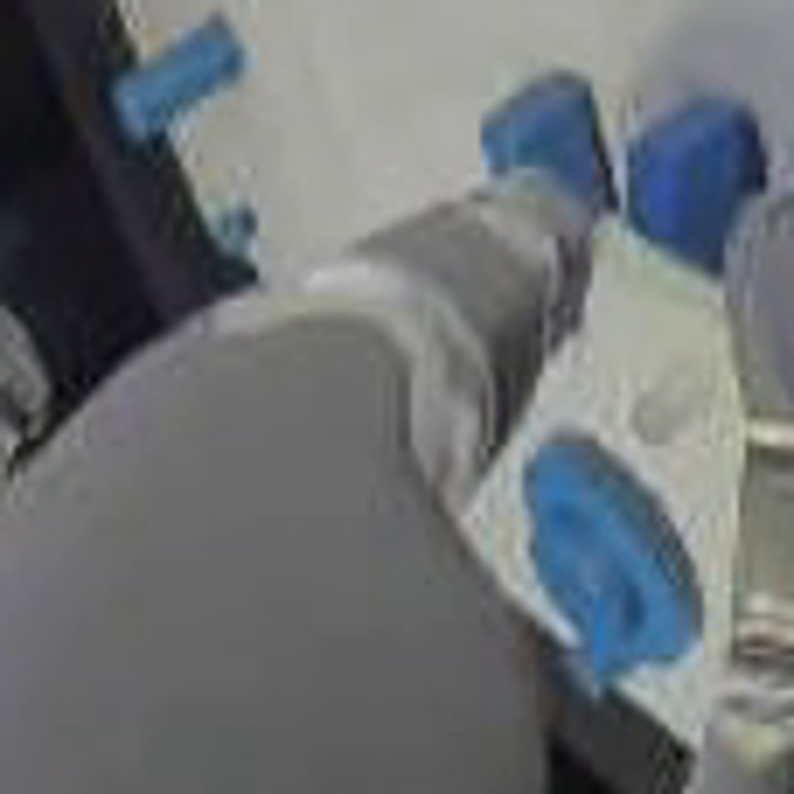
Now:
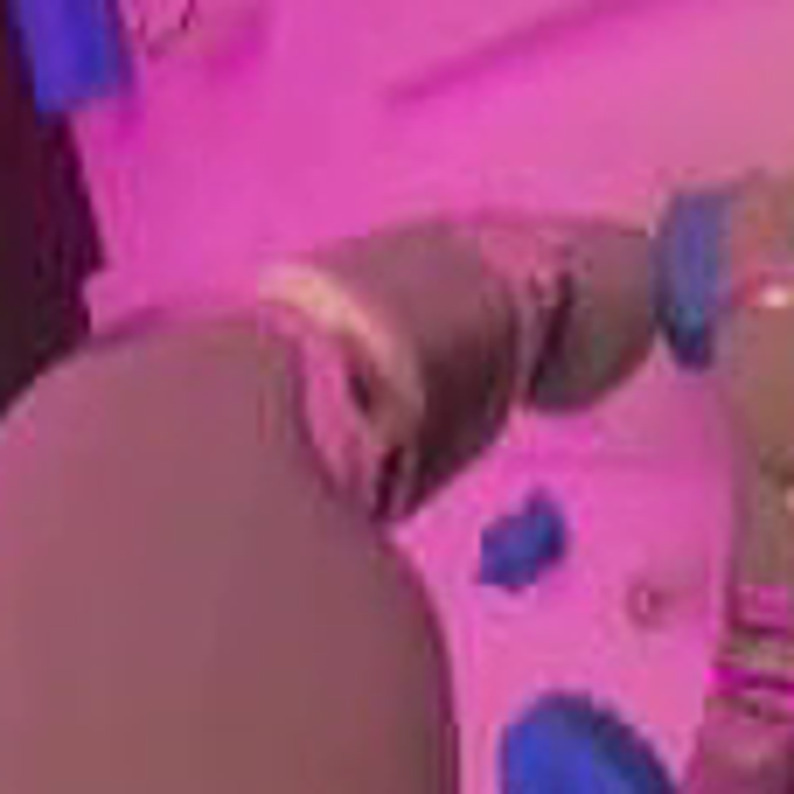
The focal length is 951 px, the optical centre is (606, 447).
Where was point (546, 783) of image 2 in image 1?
[563, 522]
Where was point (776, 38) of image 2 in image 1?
out of view
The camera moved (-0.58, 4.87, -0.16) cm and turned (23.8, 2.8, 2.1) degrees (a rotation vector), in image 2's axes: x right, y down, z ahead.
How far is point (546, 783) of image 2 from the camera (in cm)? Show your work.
Match in image 1: (563, 522)
Lens distortion: too large to triangulate
Depth by eye: about 22.2 cm
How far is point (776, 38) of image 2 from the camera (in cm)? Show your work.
Match in image 1: out of view, so can't triangulate
Depth by eye: about 13.7 cm
